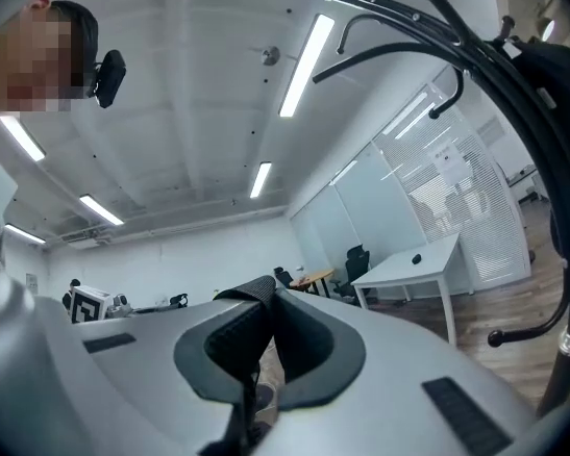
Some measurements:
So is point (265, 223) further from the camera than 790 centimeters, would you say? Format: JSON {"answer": false}
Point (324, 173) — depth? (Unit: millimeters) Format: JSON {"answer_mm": 3039}
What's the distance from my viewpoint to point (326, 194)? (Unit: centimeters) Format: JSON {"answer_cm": 316.5}
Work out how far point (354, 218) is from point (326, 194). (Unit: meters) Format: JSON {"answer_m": 0.811}
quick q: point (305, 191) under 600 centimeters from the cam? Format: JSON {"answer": true}
